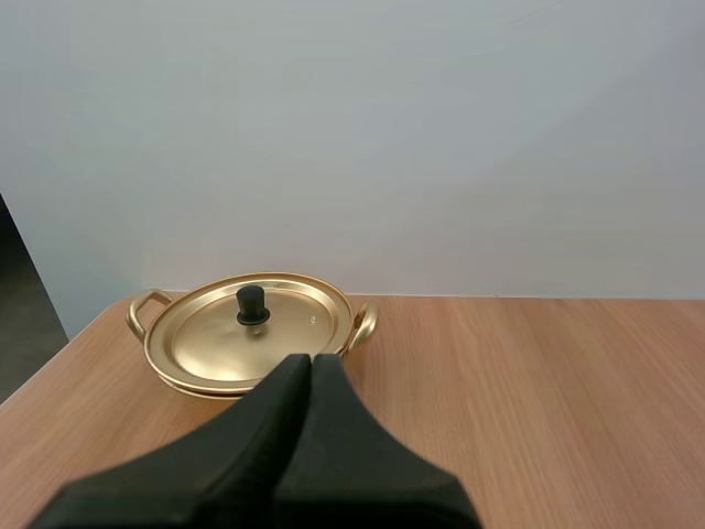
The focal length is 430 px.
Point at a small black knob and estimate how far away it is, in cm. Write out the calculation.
Pixel: (251, 305)
Edge pixels: (251, 284), (253, 325)
Span in the image = √((253 - 251)² + (325 - 284)²) = 41 px
Physical span ≈ 3.3 cm
Distance = focal length · physical span / span in the image = 430 · 3.3 / 41 = 34.6 cm
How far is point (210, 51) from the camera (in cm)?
41.4
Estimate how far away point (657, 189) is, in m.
0.454
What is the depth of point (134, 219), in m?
0.506
